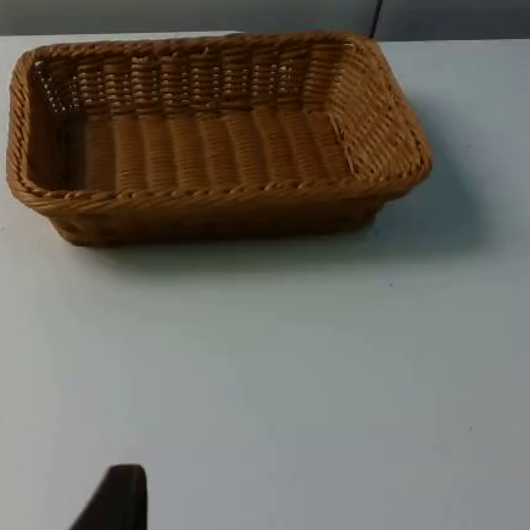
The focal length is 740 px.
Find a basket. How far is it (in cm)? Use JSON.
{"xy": [216, 137], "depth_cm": 63.6}
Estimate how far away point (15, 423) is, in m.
0.45
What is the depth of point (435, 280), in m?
0.54
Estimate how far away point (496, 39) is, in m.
0.83
